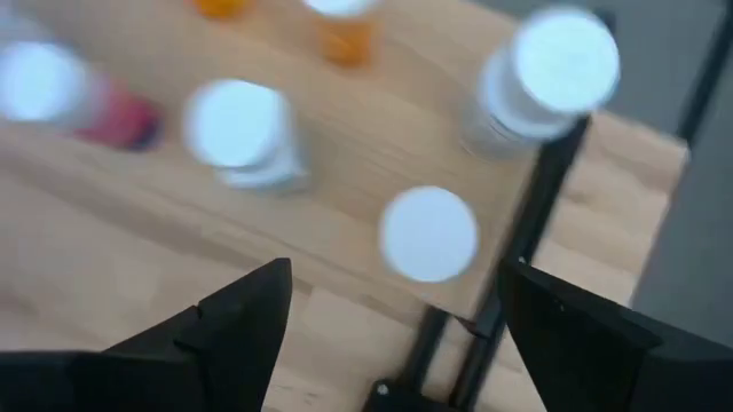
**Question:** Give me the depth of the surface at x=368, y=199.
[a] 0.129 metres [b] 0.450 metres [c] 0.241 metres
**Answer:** [c]

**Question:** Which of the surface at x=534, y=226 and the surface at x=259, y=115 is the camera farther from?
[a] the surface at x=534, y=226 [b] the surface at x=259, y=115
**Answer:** [a]

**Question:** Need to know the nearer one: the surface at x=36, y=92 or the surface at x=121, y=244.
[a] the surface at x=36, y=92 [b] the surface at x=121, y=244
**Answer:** [a]

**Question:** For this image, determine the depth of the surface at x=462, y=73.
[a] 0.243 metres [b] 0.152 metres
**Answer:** [a]

